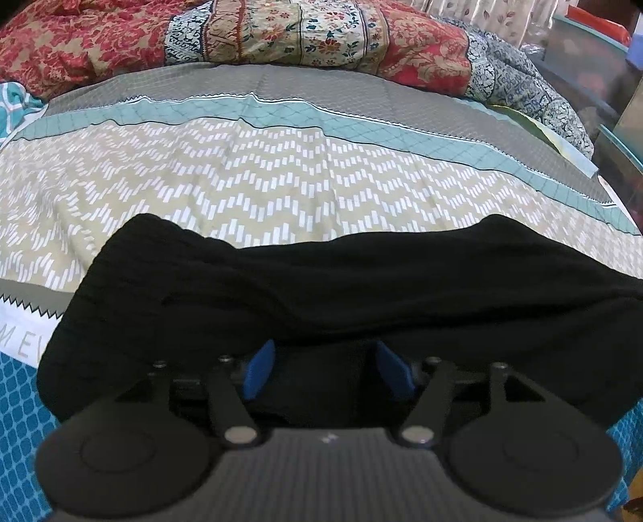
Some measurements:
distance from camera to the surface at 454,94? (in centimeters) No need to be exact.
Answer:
54
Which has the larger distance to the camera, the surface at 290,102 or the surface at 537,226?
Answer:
surface at 290,102
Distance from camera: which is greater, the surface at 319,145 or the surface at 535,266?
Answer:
surface at 319,145
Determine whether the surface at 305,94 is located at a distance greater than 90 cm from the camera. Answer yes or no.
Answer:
no
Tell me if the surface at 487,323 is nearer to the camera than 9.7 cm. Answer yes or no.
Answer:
no
